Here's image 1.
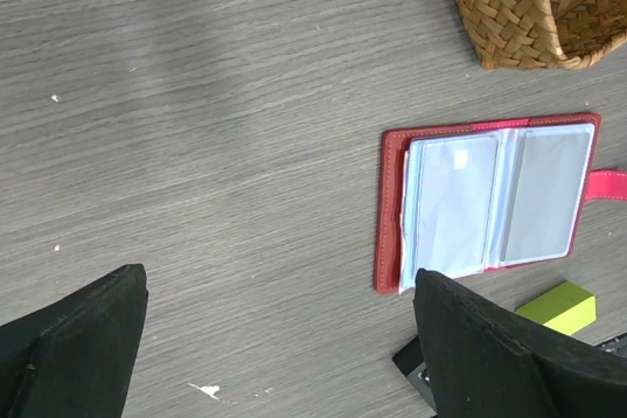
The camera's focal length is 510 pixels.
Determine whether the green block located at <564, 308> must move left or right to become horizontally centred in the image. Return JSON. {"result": "left"}
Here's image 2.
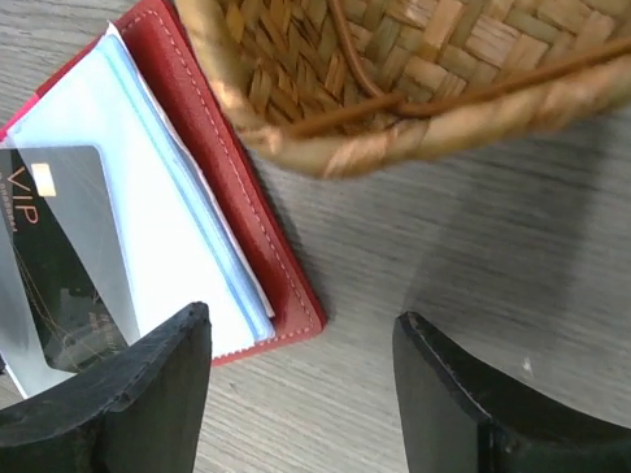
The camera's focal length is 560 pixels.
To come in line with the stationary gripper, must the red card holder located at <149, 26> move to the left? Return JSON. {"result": false}
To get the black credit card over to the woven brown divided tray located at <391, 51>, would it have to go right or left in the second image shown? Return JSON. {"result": "right"}
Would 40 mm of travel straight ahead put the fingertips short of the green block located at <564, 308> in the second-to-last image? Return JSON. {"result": true}
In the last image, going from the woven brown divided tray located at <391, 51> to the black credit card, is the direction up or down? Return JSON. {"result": "down"}
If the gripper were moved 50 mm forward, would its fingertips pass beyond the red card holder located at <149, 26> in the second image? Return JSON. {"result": false}
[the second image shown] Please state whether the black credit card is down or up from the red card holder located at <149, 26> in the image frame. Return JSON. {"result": "down"}
